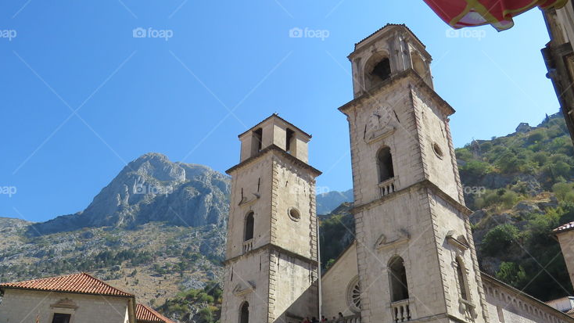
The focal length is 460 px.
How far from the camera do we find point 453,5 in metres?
6.84

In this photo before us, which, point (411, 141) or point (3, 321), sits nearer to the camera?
point (411, 141)

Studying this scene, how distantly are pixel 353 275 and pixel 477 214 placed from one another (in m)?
62.8

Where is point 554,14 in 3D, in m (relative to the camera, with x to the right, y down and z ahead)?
(7.41, -4.08, 12.57)

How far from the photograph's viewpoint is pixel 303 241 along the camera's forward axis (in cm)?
2495

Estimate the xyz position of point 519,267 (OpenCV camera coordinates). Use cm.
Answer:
(2940, 1334, 5690)

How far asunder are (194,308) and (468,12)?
3130 inches

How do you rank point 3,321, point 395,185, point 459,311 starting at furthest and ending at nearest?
point 3,321
point 395,185
point 459,311

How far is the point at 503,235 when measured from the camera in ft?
210

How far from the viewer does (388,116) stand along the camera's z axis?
812 inches

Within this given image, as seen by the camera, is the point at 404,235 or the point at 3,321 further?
the point at 3,321

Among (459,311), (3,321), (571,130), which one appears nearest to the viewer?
(571,130)

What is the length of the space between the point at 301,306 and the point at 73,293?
13117 mm

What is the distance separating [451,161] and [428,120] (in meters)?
2.23

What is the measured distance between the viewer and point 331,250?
3066 inches

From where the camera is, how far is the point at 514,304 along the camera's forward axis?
74.1ft

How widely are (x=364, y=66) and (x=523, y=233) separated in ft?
171

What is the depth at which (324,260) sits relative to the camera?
77134 mm

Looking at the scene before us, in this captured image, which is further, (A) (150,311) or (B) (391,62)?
(A) (150,311)

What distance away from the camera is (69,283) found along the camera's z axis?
27070 millimetres

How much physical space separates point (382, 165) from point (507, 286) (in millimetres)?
8936

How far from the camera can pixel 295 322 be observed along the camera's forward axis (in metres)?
21.9

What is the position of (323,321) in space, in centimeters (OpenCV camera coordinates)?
(153, 671, 1895)
